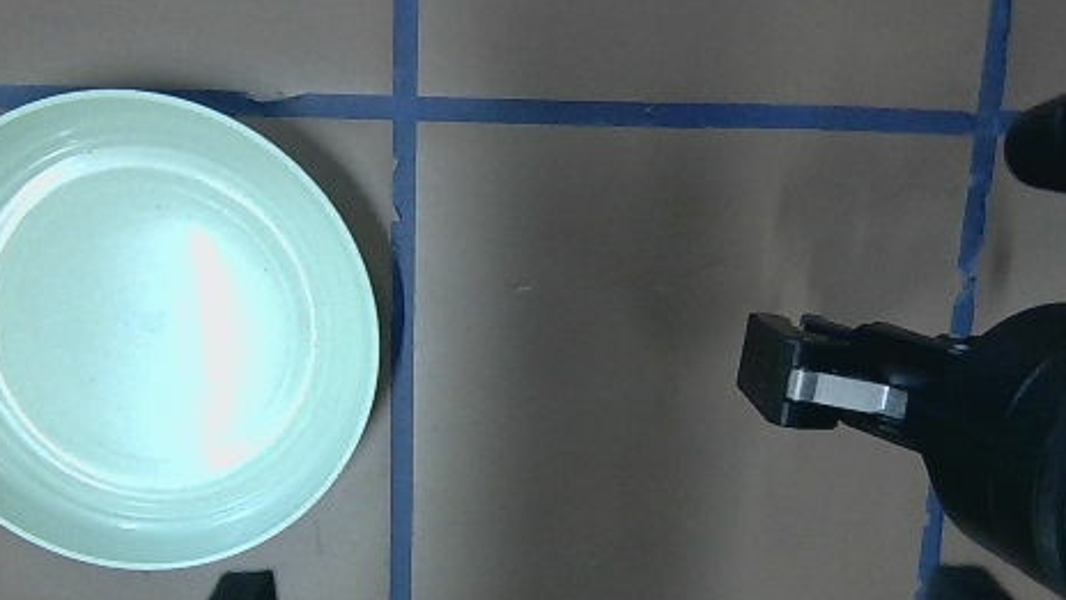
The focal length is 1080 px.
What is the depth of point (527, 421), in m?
0.46
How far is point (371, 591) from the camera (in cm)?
48.1
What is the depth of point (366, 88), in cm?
42.8
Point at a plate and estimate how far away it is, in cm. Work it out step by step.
Location: (21, 322)
Edge pixels: (132, 90), (132, 568)
Size in pixels = 568 − 90 = 478 px
Actual size ≈ 19.3 cm
Distance from the camera = focal length × actual size / size in pixels = 1080 × 19.3 / 478 = 43.6 cm
